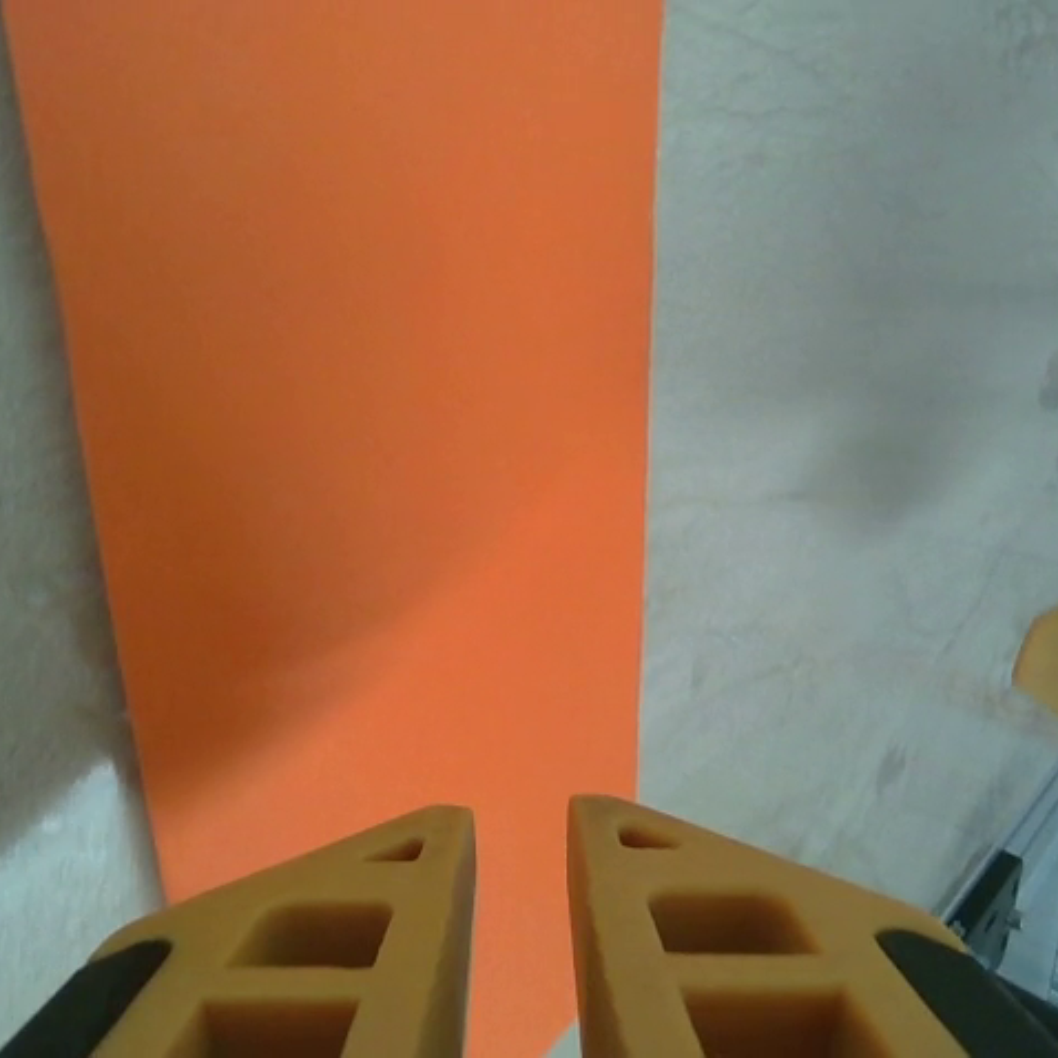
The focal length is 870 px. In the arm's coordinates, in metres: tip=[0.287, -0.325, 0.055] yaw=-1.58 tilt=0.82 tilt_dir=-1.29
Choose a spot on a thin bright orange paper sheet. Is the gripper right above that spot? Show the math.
Thin bright orange paper sheet: at (350, 226)
Going straight down, the gripper lands at: (320, 722)
Error right in the picture ≈ 0.007 m
Error up in the picture ≈ 0.065 m
Picture right, in the arm's axes = (cos(yaw), sin(yaw)) = (cos(-1.58), sin(-1.58)) = (-0.009, -1.000)
Picture up, in the arm's axes = (-sin(yaw), cos(yaw)) = (1.000, -0.009)
Move = error right × picture right + error up × picture up = 0.007 × (-0.009, -1.000) + 0.065 × (1.000, -0.009) = (0.065, -0.008) m
Target = tip + move = (0.287, -0.325) + (0.065, -0.008) = (0.352, -0.333) m
Length of the move = √(0.065² + (-0.008)²) = 0.065 m
Lined up (within 0.02 m)? 0.065 ≥ 0.02, so no
